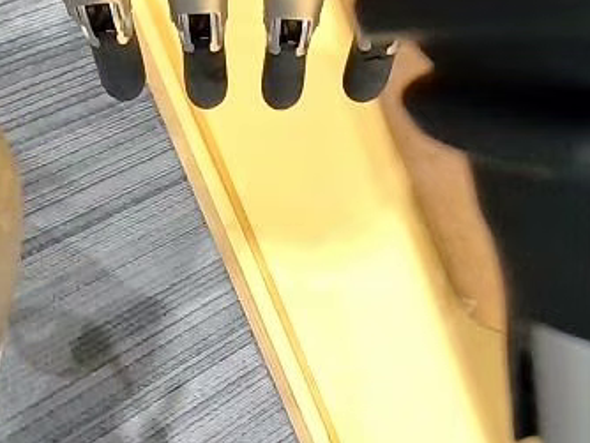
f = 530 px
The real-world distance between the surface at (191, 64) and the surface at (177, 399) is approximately 476 mm.
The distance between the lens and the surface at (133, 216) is 532 mm.
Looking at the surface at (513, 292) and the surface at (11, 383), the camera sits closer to the surface at (513, 292).
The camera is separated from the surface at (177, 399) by 571 mm.
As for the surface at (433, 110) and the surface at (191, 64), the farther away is the surface at (191, 64).
